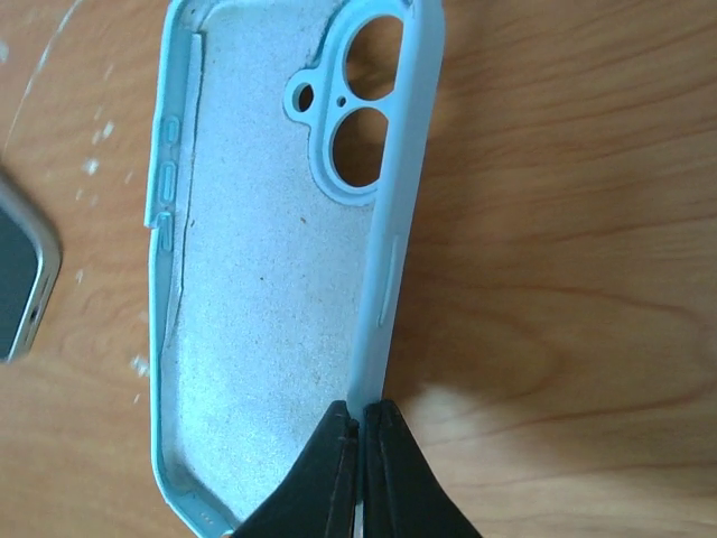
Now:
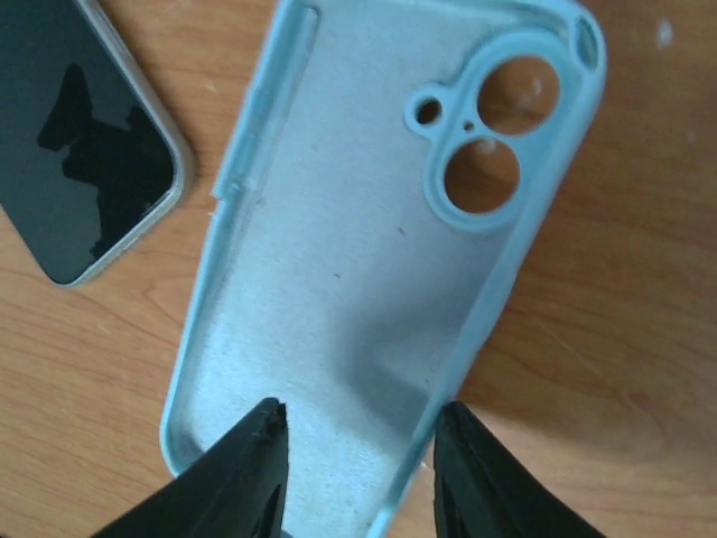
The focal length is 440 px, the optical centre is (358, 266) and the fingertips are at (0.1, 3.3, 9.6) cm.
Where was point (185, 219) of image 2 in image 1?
[65, 281]
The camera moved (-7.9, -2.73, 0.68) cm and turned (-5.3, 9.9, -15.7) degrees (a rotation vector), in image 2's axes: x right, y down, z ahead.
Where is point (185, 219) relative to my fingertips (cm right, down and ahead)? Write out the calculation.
Match in image 1: (65, 281)
Lens distortion: small
Without the rotation = (65, 281) rotated by (5.3, -9.9, 15.7) degrees = (-49, 136)
Shift in x = -49 - 185 = -234 px
Pixels from centre = -49 - 358 = -407 px
Depth = (focal length * move right - pixels from centre * move ahead) / shift = (440 * (-7.9) - (-407) * 0.68) / (-234) = (-3476 - (-276.76)) / (-234) = -3199.24 / (-234) = 13.7 cm
Right of the camera = (x - centre x) * depth / focal length = (185 - 358) * 13.7 / 440 = -5.4 cm
Down from the camera = (y - centre y) * depth / focal length = (219 - 266) * 13.7 / 440 = -1.5 cm
From the fingertips = (right, down, depth) - fingertips = (-5.4, -1.5, 13.7) - (0.1, 3.3, 9.6) = (-5.5, -4.8, 4.1) cm
If I closed now, would that point be between the fingertips? no
